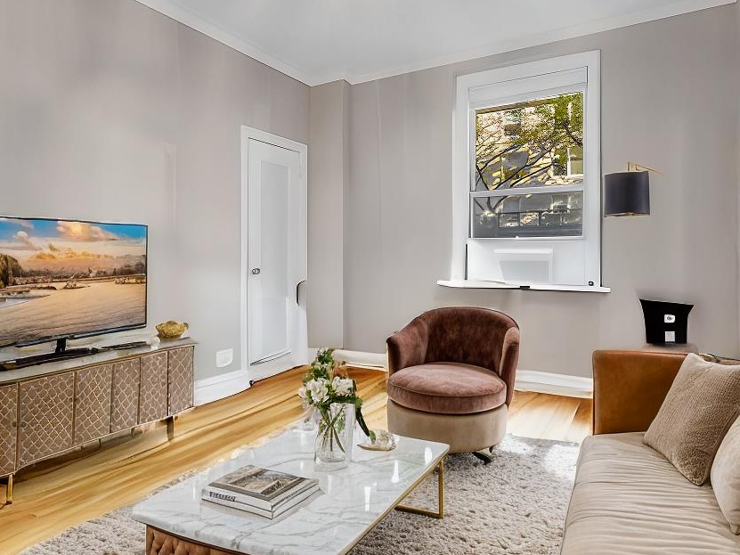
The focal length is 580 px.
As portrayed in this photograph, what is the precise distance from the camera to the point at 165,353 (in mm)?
3530

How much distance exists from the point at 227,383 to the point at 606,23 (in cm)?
399

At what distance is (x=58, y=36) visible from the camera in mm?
3291

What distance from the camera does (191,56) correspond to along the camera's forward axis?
421 centimetres

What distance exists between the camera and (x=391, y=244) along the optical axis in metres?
5.43

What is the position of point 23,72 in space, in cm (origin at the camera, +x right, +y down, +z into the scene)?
(-189, -112, 311)

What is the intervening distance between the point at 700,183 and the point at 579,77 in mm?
1221

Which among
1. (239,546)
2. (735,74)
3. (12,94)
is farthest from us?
(735,74)

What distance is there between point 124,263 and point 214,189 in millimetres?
1041

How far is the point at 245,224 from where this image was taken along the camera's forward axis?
4.78 metres

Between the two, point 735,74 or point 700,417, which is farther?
point 735,74

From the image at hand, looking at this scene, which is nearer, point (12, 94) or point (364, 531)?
point (364, 531)

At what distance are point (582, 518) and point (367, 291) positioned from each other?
3.93 m

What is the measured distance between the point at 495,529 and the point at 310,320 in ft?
11.7

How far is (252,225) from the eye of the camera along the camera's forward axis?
4.88 m

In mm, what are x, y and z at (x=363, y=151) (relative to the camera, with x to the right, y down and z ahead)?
(-69, -1203, 5555)

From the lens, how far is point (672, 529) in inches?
63.3

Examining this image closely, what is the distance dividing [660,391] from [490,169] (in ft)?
9.62

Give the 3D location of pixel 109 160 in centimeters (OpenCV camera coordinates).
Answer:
(-164, -73, 359)

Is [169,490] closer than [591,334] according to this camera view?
Yes

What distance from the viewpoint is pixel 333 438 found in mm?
2222

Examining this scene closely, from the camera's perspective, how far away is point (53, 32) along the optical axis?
327 centimetres

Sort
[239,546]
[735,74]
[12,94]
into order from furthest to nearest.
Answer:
[735,74] > [12,94] > [239,546]
